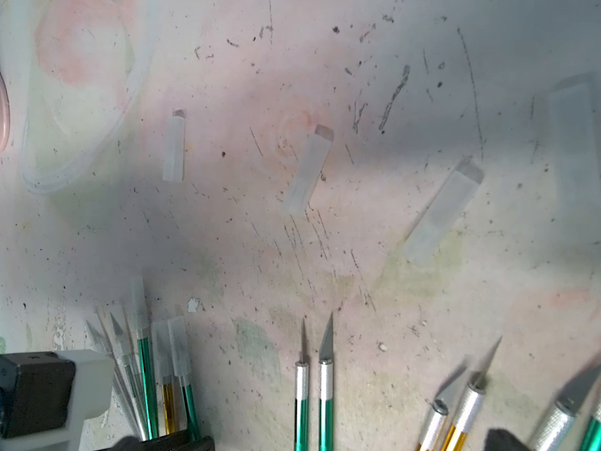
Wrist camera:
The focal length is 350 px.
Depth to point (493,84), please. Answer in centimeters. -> Approx. 14.4 centimeters.
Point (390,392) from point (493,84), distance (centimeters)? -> Approx. 14.2 centimeters.
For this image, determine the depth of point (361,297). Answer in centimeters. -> Approx. 18.3 centimeters.
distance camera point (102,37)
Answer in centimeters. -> Approx. 29.0 centimeters.
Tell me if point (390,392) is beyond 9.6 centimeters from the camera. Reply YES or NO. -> YES.
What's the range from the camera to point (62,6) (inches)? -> Approx. 12.5 inches.
